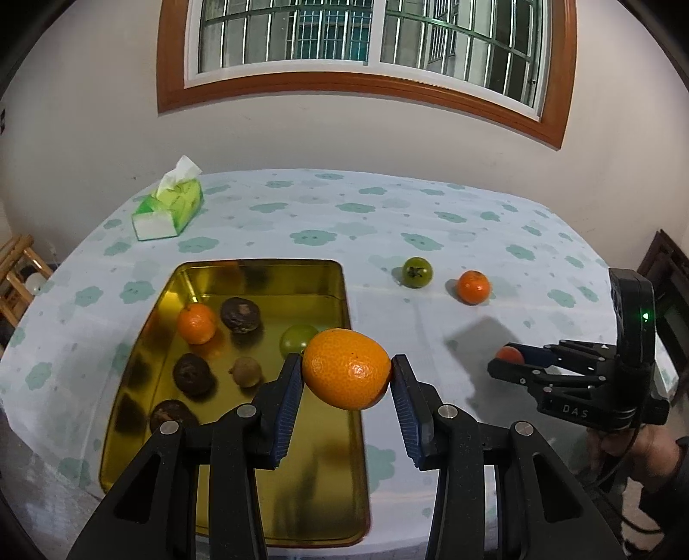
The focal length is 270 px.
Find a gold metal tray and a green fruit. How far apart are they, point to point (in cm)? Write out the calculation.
Gold metal tray: at (314, 502), depth ≈ 13.9 cm
Green fruit: at (417, 271), depth ≈ 29.5 cm
Gap in the image plane ≈ 19.8 cm
Depth gap = 29.5 - 13.9 = 15.6 cm
Distance = sqrt(gap in the image plane^2 + depth gap^2) = sqrt(19.8^2 + 15.6^2) = 25.2 cm
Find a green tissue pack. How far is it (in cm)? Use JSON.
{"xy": [163, 214], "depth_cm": 33.9}
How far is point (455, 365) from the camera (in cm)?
23.4
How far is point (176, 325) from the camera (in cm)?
23.0
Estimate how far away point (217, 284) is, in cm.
25.9
